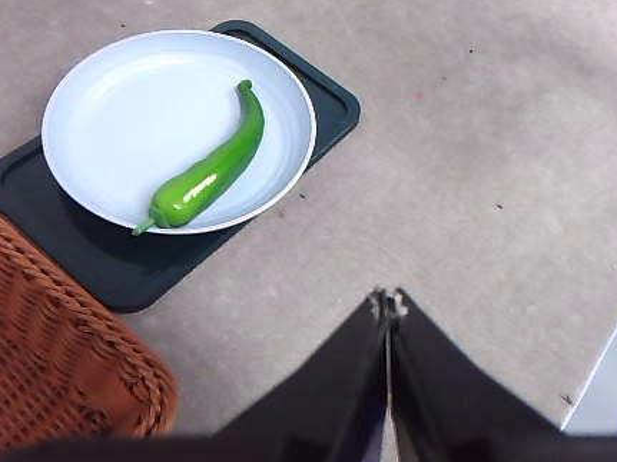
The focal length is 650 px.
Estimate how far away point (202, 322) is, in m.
0.447
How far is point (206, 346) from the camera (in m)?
0.437
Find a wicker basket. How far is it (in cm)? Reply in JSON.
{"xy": [26, 361], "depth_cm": 40.3}
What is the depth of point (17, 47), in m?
0.555
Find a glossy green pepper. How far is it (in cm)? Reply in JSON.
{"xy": [195, 189], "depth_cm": 46.6}
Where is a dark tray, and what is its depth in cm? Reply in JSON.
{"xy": [125, 271], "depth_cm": 45.3}
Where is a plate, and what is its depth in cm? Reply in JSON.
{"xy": [143, 107], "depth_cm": 53.4}
